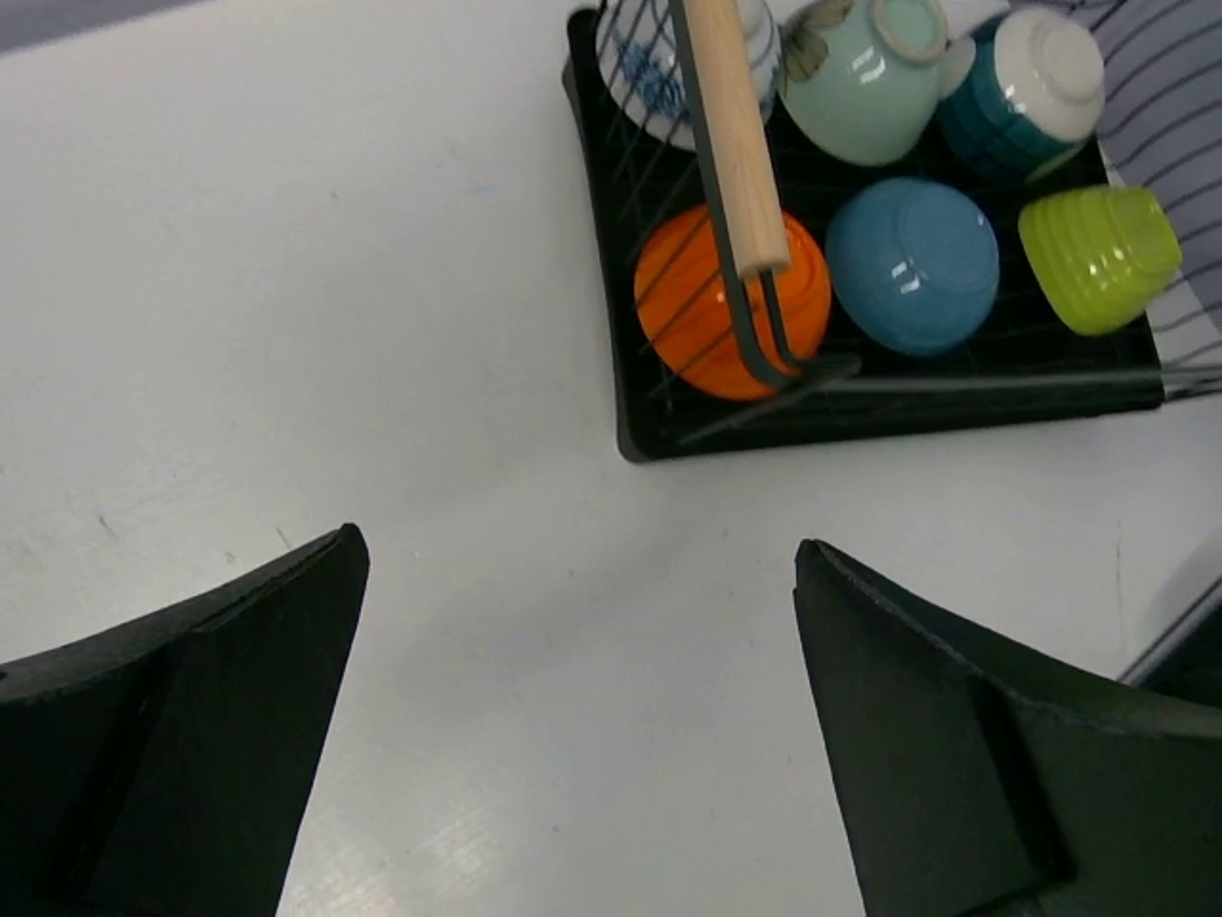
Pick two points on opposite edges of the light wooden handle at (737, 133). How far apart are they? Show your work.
Actual span ≈ 1.8 cm
Endpoints: (710, 140), (762, 128)
Span in the image = √((762 − 710)² + (140 − 128)²) = 53 px
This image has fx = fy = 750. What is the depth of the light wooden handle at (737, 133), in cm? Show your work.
Distance from the camera = focal length × actual span ÷ span in the image = 750 × 1.8 ÷ 53 = 25.5 cm
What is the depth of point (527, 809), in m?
0.416
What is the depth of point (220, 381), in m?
0.414
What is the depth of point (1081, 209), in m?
0.481
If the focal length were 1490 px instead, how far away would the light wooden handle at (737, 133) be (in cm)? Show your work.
Distance from the camera = focal length × actual span ÷ span in the image = 1490 × 1.8 ÷ 53 = 50.6 cm
